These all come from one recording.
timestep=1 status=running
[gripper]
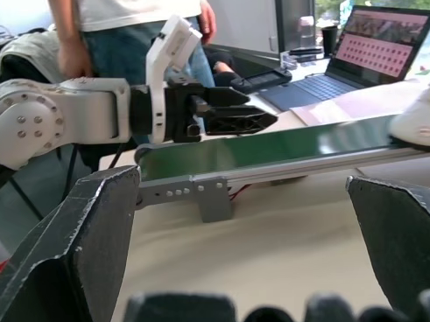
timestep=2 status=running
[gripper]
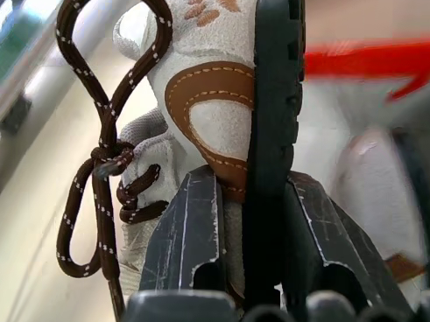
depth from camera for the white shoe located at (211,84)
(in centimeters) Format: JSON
{"result_cm": 8.2}
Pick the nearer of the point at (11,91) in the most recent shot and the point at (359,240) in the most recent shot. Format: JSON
{"result": "point at (359,240) in the most recent shot"}
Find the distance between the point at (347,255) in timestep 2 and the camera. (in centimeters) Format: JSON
{"result_cm": 6.3}
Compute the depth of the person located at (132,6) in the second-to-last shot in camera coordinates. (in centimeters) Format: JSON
{"result_cm": 87.0}
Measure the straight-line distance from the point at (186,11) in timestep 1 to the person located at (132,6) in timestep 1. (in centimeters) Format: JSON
{"result_cm": 14.3}
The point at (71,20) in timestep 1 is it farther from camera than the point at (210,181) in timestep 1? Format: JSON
{"result": true}
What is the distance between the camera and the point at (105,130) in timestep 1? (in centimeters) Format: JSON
{"result_cm": 31.5}
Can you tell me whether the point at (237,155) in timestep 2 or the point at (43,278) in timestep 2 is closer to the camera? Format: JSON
{"result": "point at (237,155) in timestep 2"}
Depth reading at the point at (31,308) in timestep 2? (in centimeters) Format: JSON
{"result_cm": 27.7}
